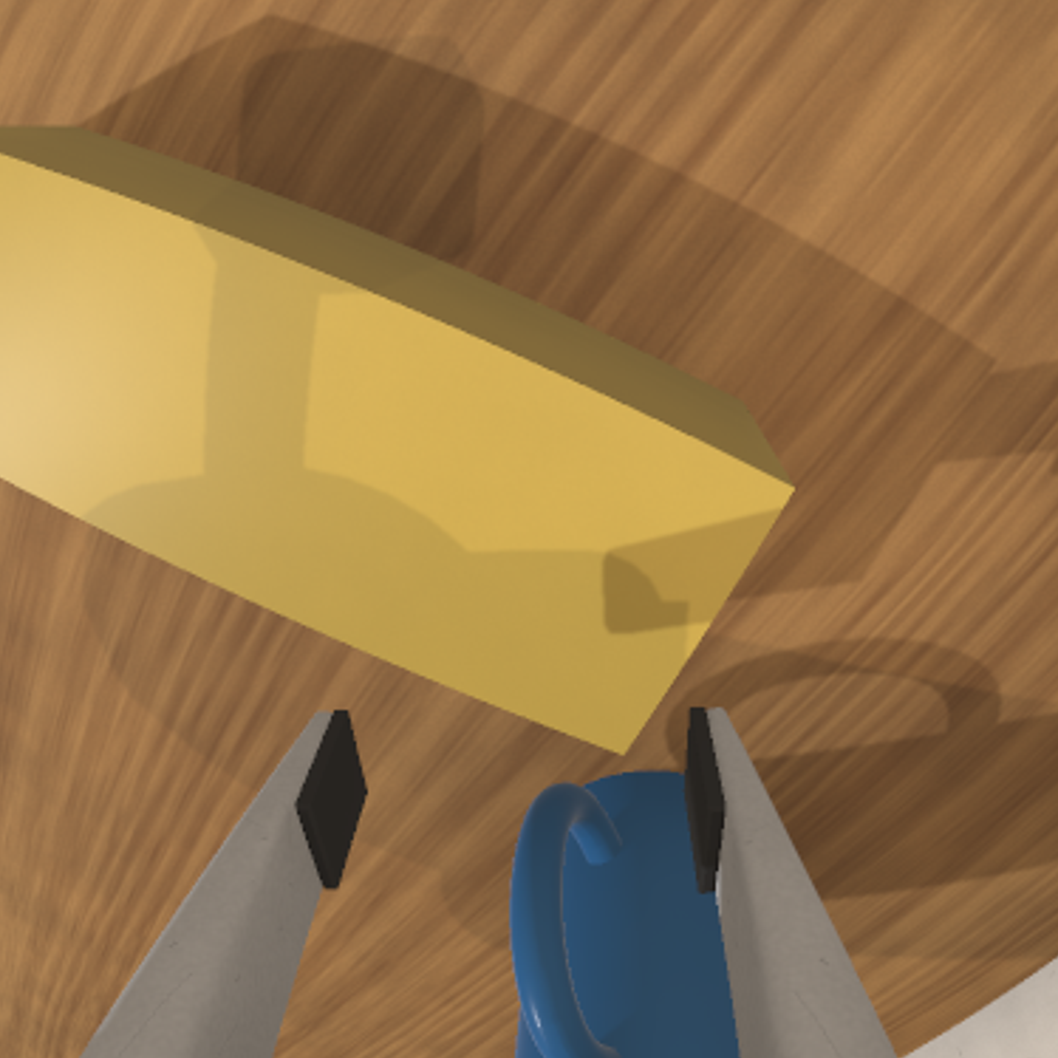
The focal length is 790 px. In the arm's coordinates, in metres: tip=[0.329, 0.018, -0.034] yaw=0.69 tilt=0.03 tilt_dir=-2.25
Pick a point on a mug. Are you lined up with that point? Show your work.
Mug: at (626, 1000)
Going straight down, the gripper lands at: (537, 628)
Error right in the image ≈ 0.015 m
Error up in the image ≈ -0.079 m
Image right, in the arm's axes = (cos(yaw), sin(yaw)) = (cos(0.69), sin(0.69)) = (0.771, 0.637)
Image up, in the arm's axes = (-sin(yaw), cos(yaw)) = (-0.637, 0.771)
Move = error right × image right + error up × image up = 0.015 × (0.771, 0.637) + (-0.079) × (-0.637, 0.771) = (0.062, -0.051) m
Goal = tip + move = (0.329, 0.018) + (0.062, -0.051) = (0.391, -0.033) m
Distance to move = √(0.062² + (-0.051)²) = 0.080 m
Lined up (within 0.02 m)? 0.080 ≥ 0.02, so no
